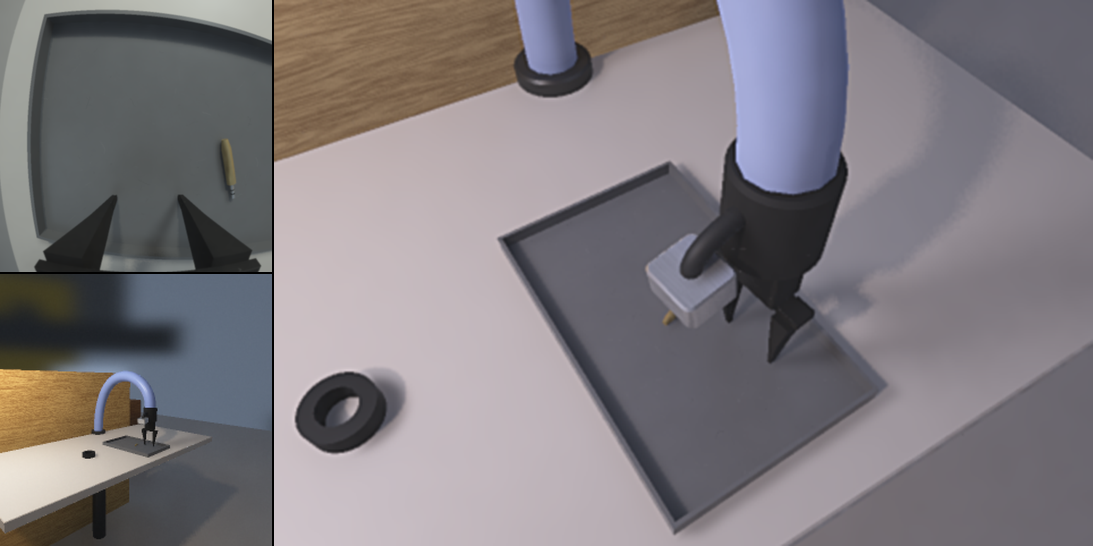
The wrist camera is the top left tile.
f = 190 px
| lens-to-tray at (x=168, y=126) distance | 13.0 cm |
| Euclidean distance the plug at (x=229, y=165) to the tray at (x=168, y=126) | 5.3 cm |
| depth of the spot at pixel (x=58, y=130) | 13.4 cm |
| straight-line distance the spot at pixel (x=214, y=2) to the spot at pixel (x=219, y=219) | 18.4 cm |
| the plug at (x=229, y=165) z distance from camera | 12.4 cm |
